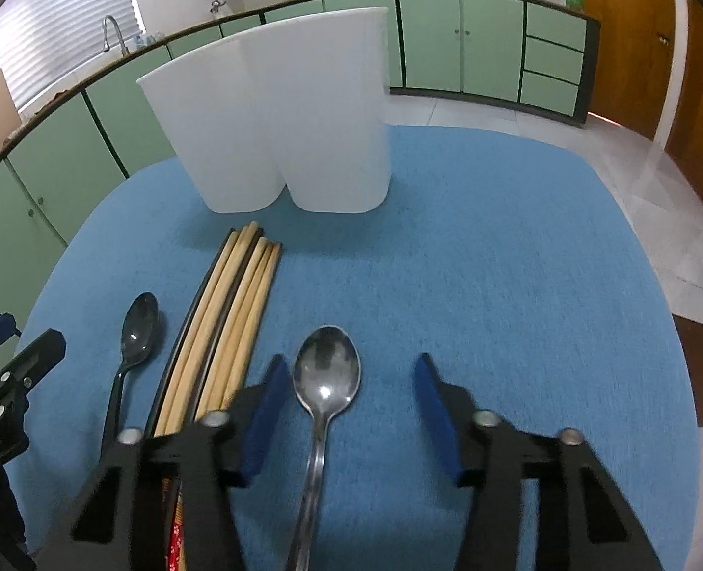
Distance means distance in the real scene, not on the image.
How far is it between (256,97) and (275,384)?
0.464 ft

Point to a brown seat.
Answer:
[693,370]

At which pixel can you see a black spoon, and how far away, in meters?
(141,329), 0.142 meters

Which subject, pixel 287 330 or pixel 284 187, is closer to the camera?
pixel 287 330

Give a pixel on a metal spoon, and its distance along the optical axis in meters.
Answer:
(328,370), 0.121 meters

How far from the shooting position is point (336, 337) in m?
0.129

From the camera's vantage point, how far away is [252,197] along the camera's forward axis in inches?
7.75

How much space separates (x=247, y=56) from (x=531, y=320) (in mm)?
190

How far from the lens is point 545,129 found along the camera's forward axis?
1.260 meters

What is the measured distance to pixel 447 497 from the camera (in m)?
0.090

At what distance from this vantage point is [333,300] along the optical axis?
0.152 meters

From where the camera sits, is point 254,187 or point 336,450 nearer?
point 336,450

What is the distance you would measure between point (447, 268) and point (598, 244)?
0.118m

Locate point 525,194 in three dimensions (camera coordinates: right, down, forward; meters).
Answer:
(0.126, -0.067, 0.186)

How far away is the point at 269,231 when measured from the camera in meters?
0.192

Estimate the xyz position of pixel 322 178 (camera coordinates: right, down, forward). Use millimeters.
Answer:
(-17, -63, 170)

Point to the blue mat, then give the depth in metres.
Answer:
[496,286], 0.144 metres

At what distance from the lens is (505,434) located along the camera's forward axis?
0.068 m

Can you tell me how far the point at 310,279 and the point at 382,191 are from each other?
73 mm

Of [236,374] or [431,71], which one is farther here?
[431,71]

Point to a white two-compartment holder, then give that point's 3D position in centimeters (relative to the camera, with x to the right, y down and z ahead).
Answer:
[292, 113], at (-3.0, -8.9, 13.5)

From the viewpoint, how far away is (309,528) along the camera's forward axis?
0.284 ft
